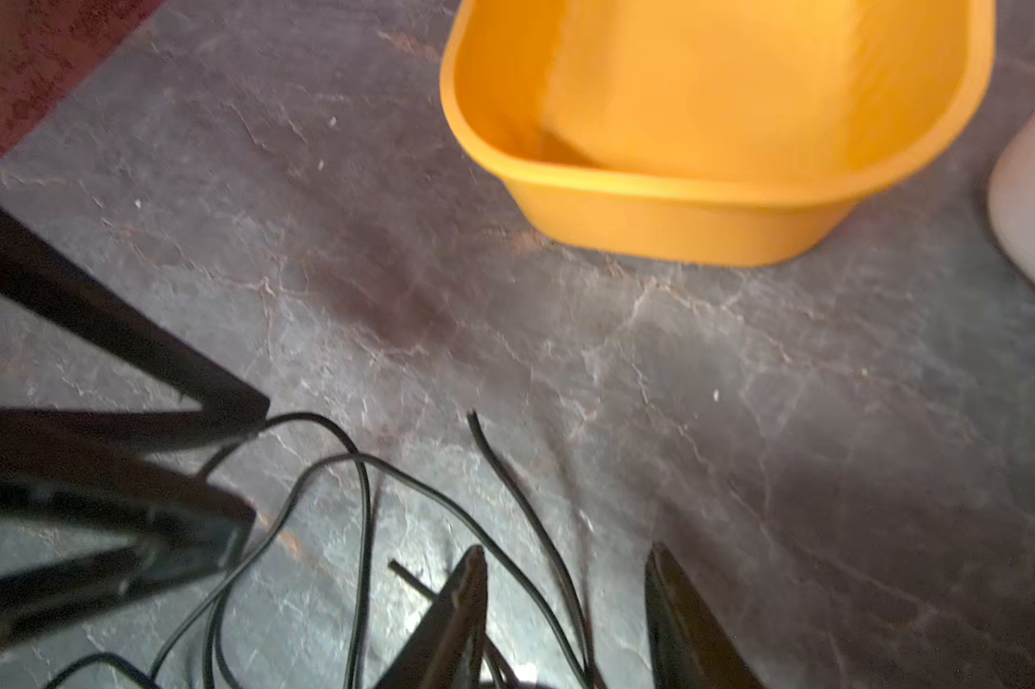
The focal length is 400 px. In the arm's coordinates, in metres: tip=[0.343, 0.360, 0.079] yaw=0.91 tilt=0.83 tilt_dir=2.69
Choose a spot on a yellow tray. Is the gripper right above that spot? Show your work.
Yellow tray: at (679, 128)
Going straight down, the gripper lands at: (593, 540)
Error right in the image ≈ 0.049 m
Error up in the image ≈ 0.170 m
Image right, in the arm's axes = (cos(yaw), sin(yaw)) = (cos(0.91), sin(0.91)) = (0.614, 0.790)
Image up, in the arm's axes = (-sin(yaw), cos(yaw)) = (-0.790, 0.614)
Move = error right · image right + error up · image up = 0.049 · (0.614, 0.790) + 0.170 · (-0.790, 0.614) = (-0.104, 0.143) m
Target = tip + move = (0.343, 0.360) + (-0.104, 0.143) = (0.239, 0.503) m
Length of the move = √((-0.104)² + 0.143²) = 0.177 m
Lined up (within 0.02 m)? 0.177 ≥ 0.02, so no
